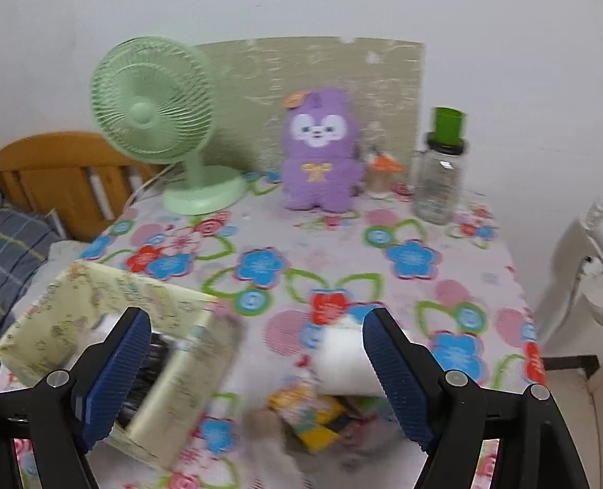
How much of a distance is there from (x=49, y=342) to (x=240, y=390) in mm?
223

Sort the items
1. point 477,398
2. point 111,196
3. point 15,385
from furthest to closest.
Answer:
point 111,196 → point 15,385 → point 477,398

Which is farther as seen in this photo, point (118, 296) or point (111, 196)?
point (111, 196)

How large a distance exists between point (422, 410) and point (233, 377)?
0.913 ft

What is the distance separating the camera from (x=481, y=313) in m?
0.368

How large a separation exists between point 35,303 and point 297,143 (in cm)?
45.6

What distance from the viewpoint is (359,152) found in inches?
23.97

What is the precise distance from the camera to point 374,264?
0.448 metres

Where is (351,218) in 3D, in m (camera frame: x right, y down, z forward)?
(0.084, -0.044, 0.540)

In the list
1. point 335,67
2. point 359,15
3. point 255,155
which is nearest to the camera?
point 359,15

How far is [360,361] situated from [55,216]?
3.502 ft

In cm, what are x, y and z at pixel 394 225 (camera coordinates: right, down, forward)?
(15.3, -3.0, 51.9)

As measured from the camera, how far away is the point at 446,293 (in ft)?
1.310

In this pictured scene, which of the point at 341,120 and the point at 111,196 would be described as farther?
the point at 111,196

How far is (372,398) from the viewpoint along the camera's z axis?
269mm

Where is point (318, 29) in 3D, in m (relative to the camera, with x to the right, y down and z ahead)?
(0.042, -0.381, 0.485)

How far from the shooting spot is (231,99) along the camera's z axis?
599 millimetres

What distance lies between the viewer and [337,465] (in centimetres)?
24.0

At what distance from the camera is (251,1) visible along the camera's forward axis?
464 millimetres

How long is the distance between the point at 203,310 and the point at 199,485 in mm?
169

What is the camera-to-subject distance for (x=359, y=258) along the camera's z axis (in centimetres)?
45.9

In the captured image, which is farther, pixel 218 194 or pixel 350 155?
pixel 218 194

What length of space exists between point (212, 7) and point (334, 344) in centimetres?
60.5
